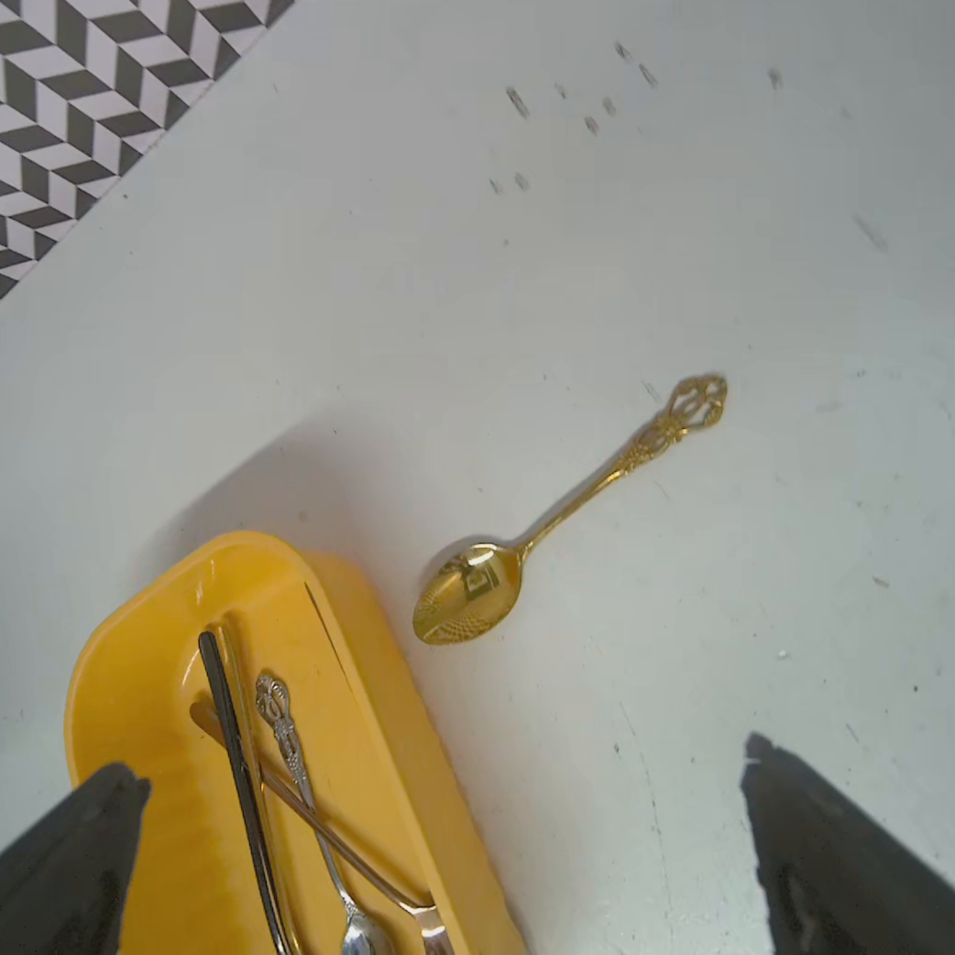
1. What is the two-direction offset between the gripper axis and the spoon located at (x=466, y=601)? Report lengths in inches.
1.2 inches right, 4.0 inches down
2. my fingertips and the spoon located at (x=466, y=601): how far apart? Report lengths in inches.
7.3 inches
